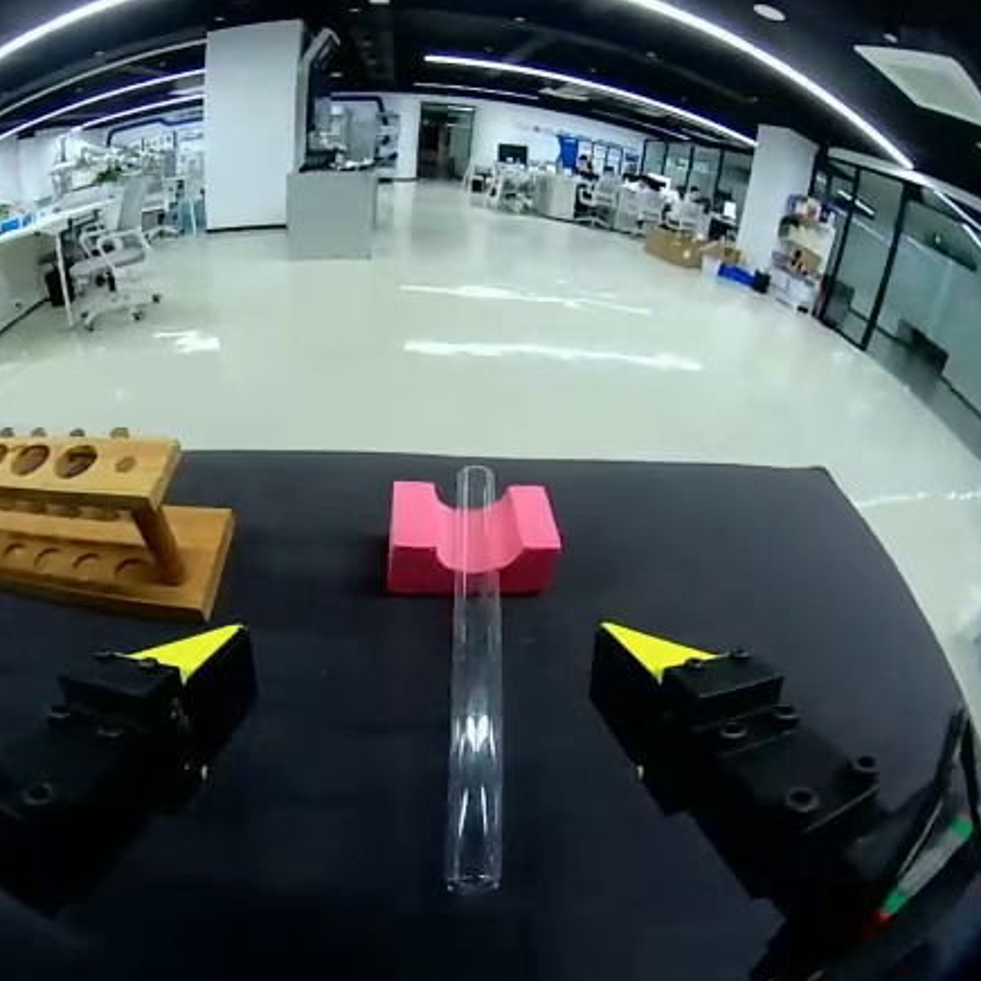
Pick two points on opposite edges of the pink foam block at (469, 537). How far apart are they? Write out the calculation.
Actual size ≈ 7.9 cm
Opposite edges: (390, 537), (559, 537)
Size in the image = 559 - 390 = 169 px
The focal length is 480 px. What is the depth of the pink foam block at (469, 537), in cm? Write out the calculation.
Depth = focal length × actual size / size in the image = 480 × 7.9 / 169 = 22.4 cm
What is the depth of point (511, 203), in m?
5.372
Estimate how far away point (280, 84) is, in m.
3.259
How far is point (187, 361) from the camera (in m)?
2.049
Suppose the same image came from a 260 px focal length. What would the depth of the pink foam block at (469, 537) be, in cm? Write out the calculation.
Depth = focal length × actual size / size in the image = 260 × 7.9 / 169 = 12.2 cm
